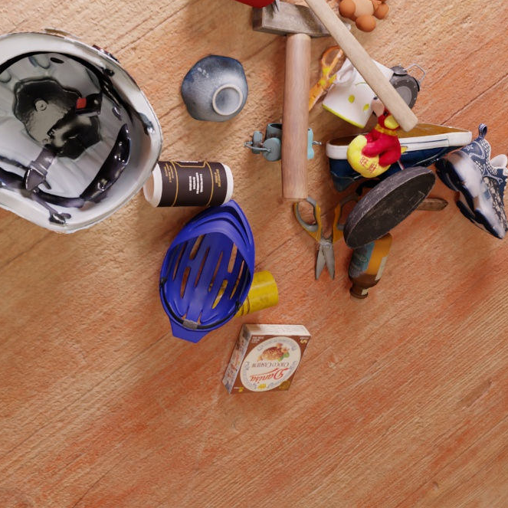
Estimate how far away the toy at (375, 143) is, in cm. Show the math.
Edge pixels: (394, 117), (361, 175)
True span ≈ 11.2 cm
Span in the image = √((394 − 361)² + (175 − 117)²) = 67 px
Focal length ≈ 700 px
Depth = focal length × true span ÷ span in the image = 700 × 11.2 ÷ 67 = 117.0 cm
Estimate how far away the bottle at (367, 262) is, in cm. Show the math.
Edge pixels: (380, 237), (361, 299)
True span ≈ 12.9 cm
Span in the image = √((380 − 361)² + (299 − 237)²) = 65 px
Depth = focal length × true span ÷ span in the image = 700 × 12.9 ÷ 65 = 138.9 cm
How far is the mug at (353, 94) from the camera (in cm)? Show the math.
Edge pixels: (377, 61), (345, 121)
True span ≈ 11.2 cm
Span in the image = √((377 − 345)² + (121 − 61)²) = 68 px
Depth = focal length × true span ÷ span in the image = 700 × 11.2 ÷ 68 = 115.3 cm
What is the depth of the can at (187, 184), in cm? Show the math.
Edge pixels: (142, 187), (233, 187)
True span ≈ 14.3 cm
Span in the image = 233 − 142 = 91 px
Depth = focal length × true span ÷ span in the image = 700 × 14.3 ÷ 91 = 110.0 cm
